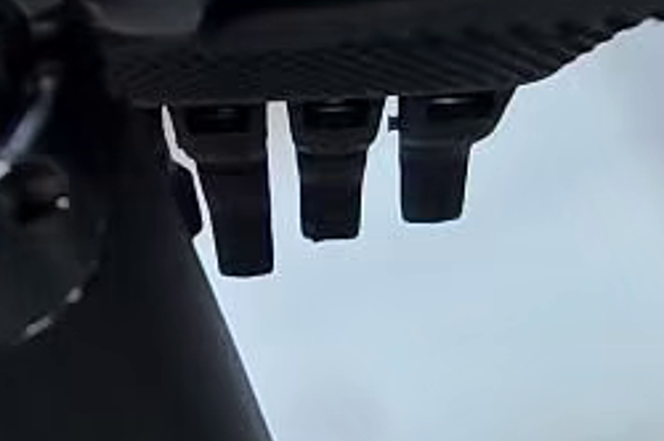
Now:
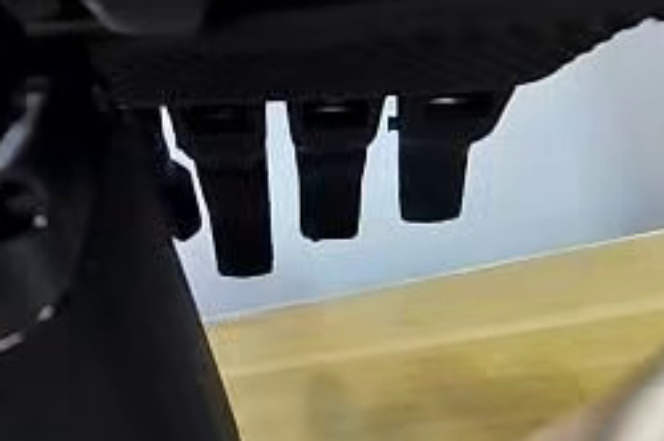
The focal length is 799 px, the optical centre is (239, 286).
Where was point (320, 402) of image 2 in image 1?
out of view
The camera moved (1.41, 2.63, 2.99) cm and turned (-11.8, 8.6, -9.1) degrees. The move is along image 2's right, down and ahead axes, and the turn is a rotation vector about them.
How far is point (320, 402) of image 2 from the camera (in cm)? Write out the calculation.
Match in image 1: out of view, so can't triangulate
Depth ≈ 27.4 cm
